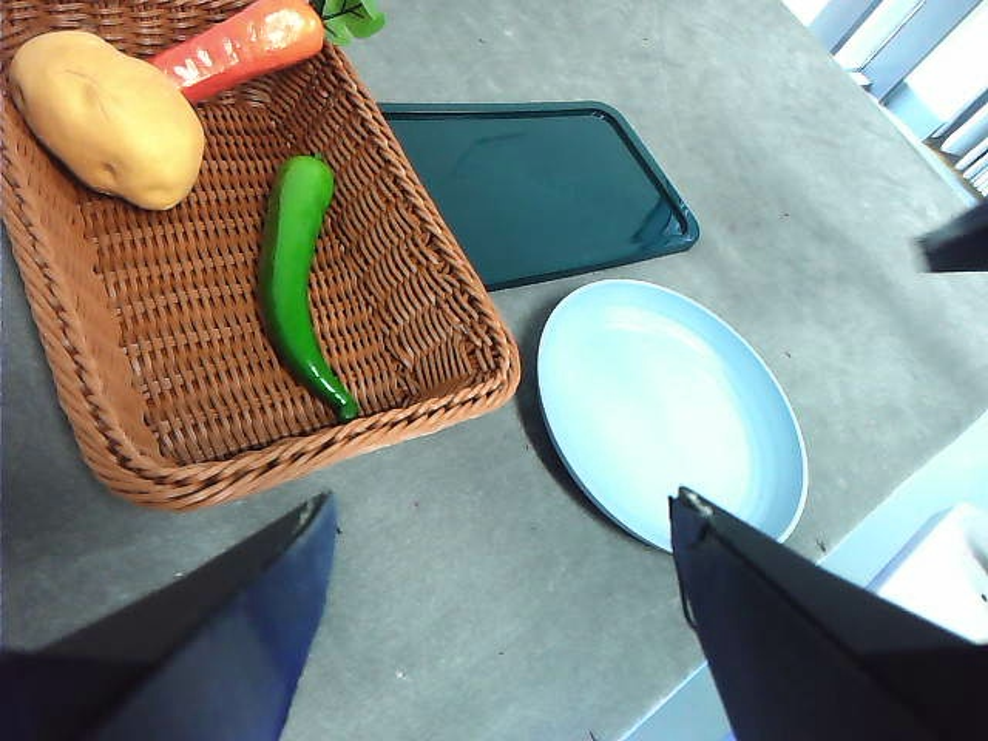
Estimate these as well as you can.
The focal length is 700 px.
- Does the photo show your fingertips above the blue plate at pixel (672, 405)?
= No
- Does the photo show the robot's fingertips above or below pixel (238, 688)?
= Above
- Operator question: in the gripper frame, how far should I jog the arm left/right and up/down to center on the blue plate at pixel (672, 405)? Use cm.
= 11.1 right / 11.4 down
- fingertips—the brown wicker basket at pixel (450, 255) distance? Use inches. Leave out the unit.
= 10.2
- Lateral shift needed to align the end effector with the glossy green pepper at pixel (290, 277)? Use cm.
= 10.9 left
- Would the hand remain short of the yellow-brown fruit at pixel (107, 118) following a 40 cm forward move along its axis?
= No
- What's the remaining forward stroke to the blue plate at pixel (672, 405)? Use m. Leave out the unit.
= 0.316
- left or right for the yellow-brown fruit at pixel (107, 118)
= left
